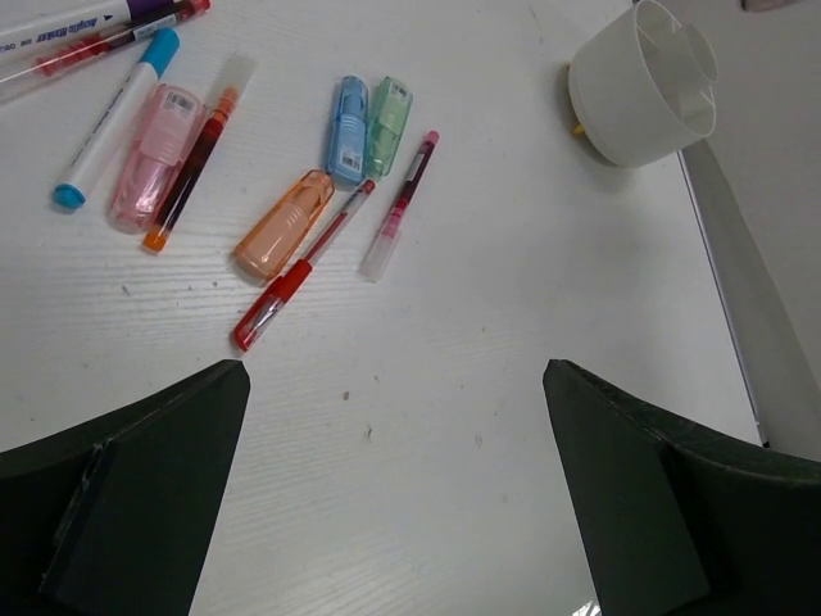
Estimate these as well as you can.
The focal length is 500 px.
how wide the blue case located at <348, 128> is in inches? Tell me briefly.
Answer:
1.0 in wide.
Quick one: the blue case located at <348, 128> or the pink case located at <155, 154>, which is farther out from the camera? Tell me briefly.
Answer:
Probably the blue case.
Tell me the distance from the viewpoint to the blue-capped marker located at <109, 122>. Report lengths in inches. Tell me briefly.
Answer:
About 9.8 in from the camera.
How broad is the green case located at <386, 126> in inches? Tell me briefly.
Answer:
Around 1.0 in across.
I need to know which of the orange case located at <284, 225> and the green case located at <386, 126> is farther from the camera. Tell me briefly.
Answer:
Probably the green case.
Not the pixel distance, the real one: how far is the orange-tipped pen located at <194, 159> from the red pen located at <302, 270> in inches? Tell me briefly.
Answer:
roughly 3.3 in
